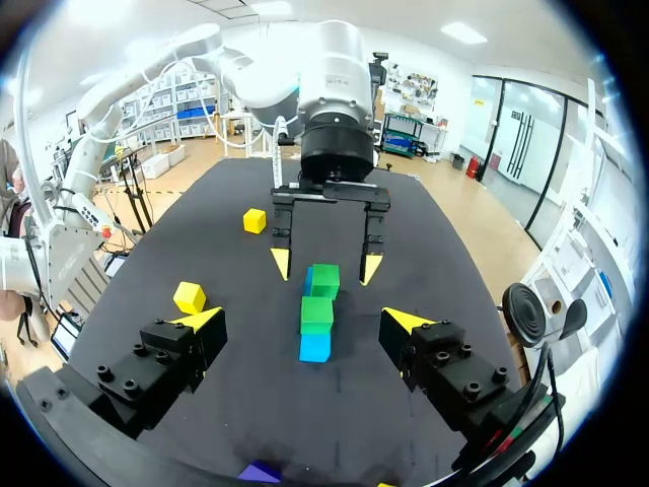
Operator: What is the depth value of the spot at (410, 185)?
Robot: Somewhere near 60.2 cm.
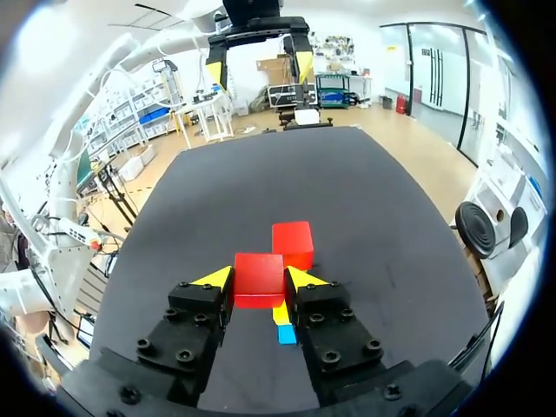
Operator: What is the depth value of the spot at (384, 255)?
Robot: Somewhere near 22.2 cm.
